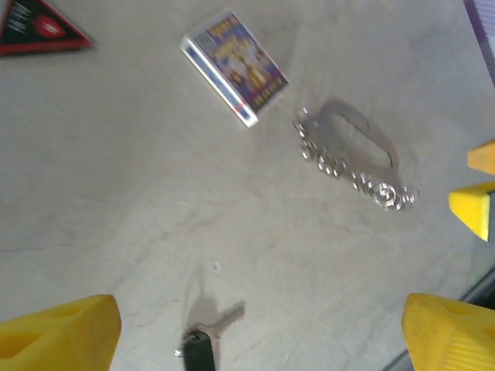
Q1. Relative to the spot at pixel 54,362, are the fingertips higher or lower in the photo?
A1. Higher.

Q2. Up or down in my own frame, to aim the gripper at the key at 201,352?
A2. Down.

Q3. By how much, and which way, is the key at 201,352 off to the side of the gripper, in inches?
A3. 1.6 inches left.

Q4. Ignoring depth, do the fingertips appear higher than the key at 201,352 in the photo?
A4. Yes.

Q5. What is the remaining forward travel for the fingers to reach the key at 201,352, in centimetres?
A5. About 9.0 centimetres.

